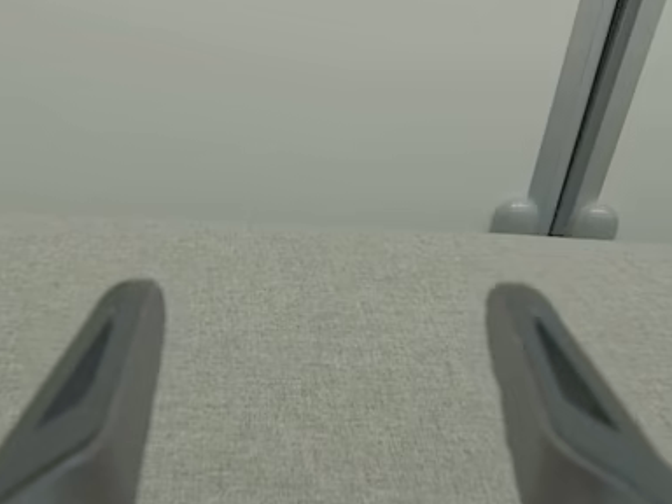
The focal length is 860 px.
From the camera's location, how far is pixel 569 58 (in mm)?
667

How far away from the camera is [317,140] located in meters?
0.68

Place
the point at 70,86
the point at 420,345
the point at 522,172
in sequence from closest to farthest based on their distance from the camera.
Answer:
the point at 420,345
the point at 70,86
the point at 522,172

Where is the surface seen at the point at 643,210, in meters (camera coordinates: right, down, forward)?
(0.268, -0.036, 0.748)

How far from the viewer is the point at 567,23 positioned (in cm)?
65.0

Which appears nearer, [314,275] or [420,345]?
[420,345]

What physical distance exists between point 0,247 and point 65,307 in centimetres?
6.1

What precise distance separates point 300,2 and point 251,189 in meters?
0.16

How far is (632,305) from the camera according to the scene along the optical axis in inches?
14.53

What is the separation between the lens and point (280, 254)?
0.38 meters

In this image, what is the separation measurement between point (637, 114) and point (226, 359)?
1.667 ft

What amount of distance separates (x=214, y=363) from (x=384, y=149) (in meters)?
0.42

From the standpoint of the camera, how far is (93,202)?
0.70m

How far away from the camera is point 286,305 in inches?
13.46

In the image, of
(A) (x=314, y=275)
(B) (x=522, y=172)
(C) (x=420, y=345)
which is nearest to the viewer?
(C) (x=420, y=345)

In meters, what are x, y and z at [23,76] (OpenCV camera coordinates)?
(-0.231, -0.131, 0.639)

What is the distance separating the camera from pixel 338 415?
28.4cm

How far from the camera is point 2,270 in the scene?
34.7 centimetres

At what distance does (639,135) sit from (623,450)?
2.229 ft

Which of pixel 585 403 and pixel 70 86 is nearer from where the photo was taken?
pixel 585 403

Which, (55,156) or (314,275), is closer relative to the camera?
(314,275)

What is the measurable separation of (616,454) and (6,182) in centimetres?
67.5

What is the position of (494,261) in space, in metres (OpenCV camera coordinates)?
(0.073, 0.004, 0.395)
